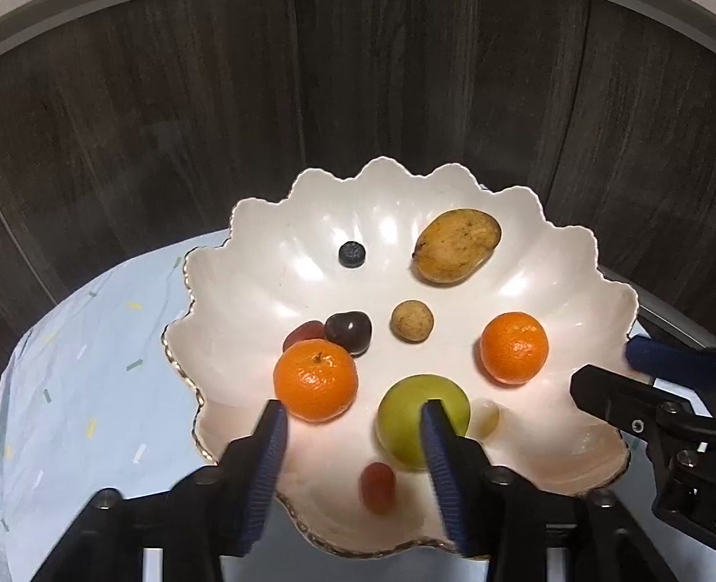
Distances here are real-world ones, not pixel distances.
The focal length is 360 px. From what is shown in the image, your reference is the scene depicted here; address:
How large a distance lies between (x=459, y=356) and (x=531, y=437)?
0.239 ft

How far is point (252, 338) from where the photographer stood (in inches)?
8.74

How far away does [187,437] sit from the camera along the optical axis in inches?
7.50

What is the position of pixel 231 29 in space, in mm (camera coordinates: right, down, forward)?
(-157, -335, 341)

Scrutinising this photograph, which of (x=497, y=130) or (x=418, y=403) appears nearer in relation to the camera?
(x=418, y=403)

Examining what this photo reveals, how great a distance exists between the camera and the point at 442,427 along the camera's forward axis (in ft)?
0.32

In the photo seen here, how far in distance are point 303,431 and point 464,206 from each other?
214 millimetres

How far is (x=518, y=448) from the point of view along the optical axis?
17.5 centimetres

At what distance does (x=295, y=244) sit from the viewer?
27.1 cm

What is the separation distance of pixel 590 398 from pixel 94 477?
279 millimetres

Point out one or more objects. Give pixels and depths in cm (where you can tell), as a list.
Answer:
- green apple [416,417]
- white scalloped plate [300,202]: 27.1 cm
- small red fruit [377,487]: 16.0 cm
- pale blue speckled cloth [85,388]: 20.6 cm
- mango [457,254]: 25.1 cm

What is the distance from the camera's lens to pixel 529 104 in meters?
0.32

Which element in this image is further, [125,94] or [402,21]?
[402,21]

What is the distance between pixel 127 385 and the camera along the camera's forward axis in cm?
21.2

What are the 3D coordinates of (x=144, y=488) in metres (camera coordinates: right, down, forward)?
(-0.129, 0.117, 0.163)

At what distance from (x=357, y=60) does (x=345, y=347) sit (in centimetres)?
39.2

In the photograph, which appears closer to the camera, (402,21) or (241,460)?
(241,460)

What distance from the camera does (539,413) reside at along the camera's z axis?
7.51 inches
